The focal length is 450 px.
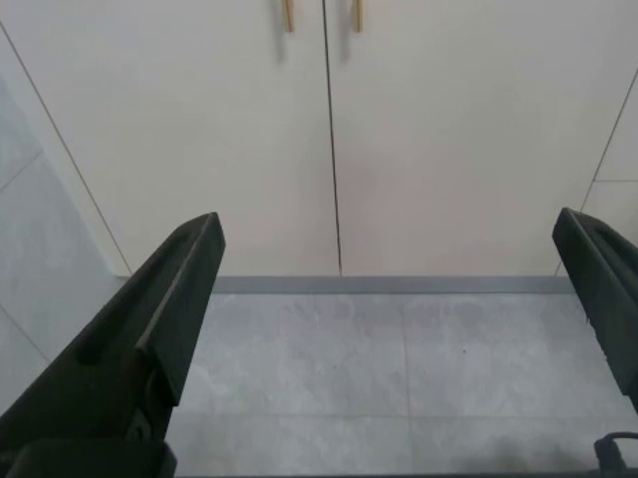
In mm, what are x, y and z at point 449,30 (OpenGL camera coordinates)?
(168, 267, -561)

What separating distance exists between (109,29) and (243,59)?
0.553 ft

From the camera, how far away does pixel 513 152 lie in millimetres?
674

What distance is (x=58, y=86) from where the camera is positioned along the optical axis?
2.132 feet

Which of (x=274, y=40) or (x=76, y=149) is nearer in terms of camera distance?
(x=274, y=40)

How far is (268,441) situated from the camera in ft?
2.55

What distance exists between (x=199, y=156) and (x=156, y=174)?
83 millimetres

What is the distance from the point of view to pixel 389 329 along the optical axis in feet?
3.03

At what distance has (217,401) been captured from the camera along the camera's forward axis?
2.757 feet

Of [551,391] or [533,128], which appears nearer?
[533,128]

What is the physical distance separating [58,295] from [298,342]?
17.02 inches

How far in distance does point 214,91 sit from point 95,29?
0.518 feet

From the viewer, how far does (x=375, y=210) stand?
775 mm

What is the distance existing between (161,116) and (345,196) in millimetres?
304

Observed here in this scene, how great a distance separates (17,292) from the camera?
0.67m

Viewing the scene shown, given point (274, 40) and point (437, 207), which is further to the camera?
point (437, 207)

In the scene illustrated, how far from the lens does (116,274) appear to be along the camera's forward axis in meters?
0.92

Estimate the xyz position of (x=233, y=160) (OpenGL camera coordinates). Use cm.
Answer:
(-13.2, 12.3, -72.0)

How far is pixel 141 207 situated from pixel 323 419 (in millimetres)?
489

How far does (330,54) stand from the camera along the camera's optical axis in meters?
0.59

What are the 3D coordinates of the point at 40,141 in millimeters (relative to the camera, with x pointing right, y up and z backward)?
(-419, 148, -711)
